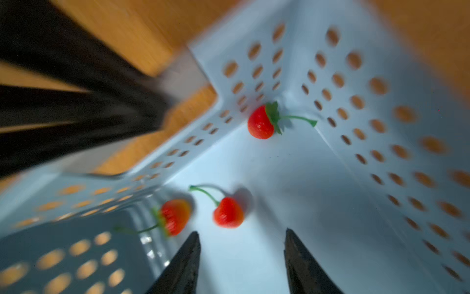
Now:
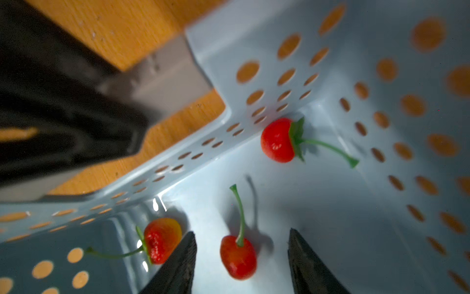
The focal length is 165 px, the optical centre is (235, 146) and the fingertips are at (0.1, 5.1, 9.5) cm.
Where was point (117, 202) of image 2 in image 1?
[137, 187]
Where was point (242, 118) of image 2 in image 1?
[231, 105]
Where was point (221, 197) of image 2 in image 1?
[220, 176]
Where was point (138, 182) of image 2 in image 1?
[155, 165]
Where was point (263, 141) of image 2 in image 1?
[249, 124]
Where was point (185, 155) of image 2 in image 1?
[190, 139]
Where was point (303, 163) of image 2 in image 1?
[281, 136]
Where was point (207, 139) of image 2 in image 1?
[206, 124]
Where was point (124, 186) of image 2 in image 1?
[145, 168]
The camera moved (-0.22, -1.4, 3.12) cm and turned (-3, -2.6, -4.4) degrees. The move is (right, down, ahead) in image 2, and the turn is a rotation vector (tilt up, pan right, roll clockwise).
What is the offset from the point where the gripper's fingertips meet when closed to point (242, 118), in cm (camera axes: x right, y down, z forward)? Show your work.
Match in image 1: (231, 105)
Lens distortion: small, but non-square pixels can throw off triangulation
Depth ≈ 8.2 cm
Right of the camera = (x − centre x) × depth ÷ focal length = (242 − 235) × 8.2 ÷ 165 = 0.3 cm
Down from the camera = (y − centre y) × depth ÷ focal length = (118 − 146) × 8.2 ÷ 165 = -1.4 cm
From the fingertips = (right, down, depth) − fingertips = (0.3, -1.4, 8.2) − (0.1, 5.1, 9.5) = (0.2, -6.5, -1.3) cm
Is that point where the fingertips would close? no
